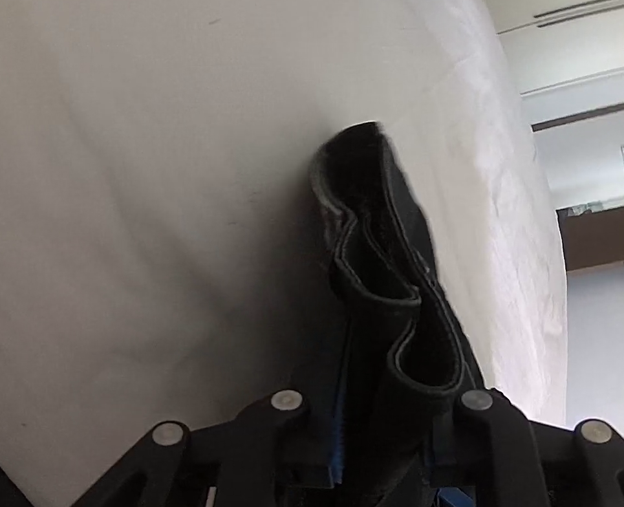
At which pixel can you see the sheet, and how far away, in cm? (89, 64), 11 cm
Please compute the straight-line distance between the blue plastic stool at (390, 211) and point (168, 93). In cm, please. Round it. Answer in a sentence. I can't answer that: there isn't a blue plastic stool in the photo.
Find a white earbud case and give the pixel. I don't see a white earbud case.
